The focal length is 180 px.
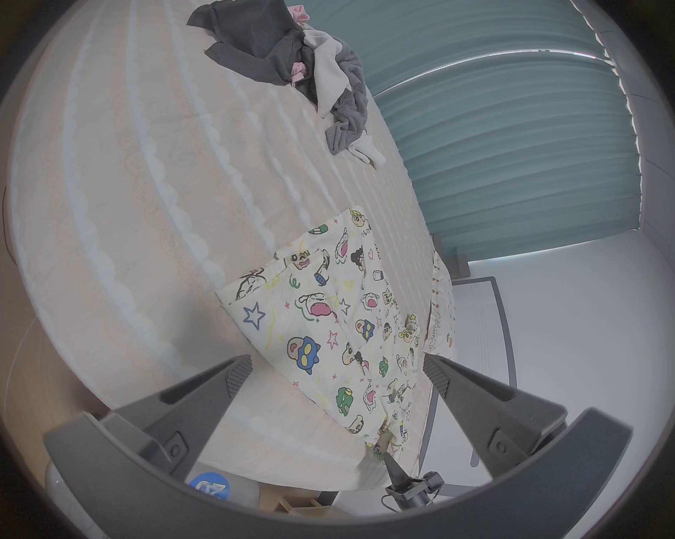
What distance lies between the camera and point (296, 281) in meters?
0.219

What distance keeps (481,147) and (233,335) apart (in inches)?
67.30

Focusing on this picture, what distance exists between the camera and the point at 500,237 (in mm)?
1308

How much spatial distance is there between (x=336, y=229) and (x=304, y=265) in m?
0.099

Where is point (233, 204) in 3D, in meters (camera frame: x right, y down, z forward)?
(-0.110, -0.069, 0.172)

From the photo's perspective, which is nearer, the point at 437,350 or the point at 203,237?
the point at 203,237

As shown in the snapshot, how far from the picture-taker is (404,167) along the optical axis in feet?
3.433

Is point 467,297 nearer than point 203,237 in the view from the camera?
No

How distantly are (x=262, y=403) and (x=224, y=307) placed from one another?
110 millimetres

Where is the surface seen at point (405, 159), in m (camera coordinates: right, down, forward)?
(0.536, -0.874, 1.268)

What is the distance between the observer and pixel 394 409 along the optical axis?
389 millimetres

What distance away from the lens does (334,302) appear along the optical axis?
0.259 metres

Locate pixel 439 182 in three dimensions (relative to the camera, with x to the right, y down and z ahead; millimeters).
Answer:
(822, -706, 1277)

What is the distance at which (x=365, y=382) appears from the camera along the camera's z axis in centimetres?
29.4

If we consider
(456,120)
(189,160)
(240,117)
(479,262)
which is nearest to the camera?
(189,160)

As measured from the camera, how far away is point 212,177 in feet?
0.509

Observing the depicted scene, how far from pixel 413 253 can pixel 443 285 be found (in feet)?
1.316

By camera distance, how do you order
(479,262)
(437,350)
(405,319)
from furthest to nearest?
1. (479,262)
2. (437,350)
3. (405,319)

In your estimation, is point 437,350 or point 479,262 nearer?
point 437,350

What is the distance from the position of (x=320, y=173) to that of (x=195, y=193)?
0.220m

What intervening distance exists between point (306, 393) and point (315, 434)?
76mm

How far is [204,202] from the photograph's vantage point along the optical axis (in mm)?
147

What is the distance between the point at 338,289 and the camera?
0.966ft
